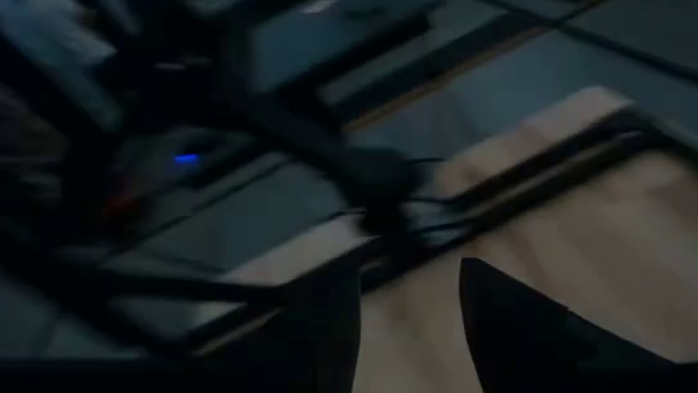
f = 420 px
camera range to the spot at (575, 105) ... 656 mm
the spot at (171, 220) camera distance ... 2923 mm
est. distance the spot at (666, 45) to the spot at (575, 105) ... 1864 mm
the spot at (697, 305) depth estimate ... 382 mm
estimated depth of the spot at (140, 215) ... 3162 mm
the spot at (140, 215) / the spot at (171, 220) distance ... 400 mm
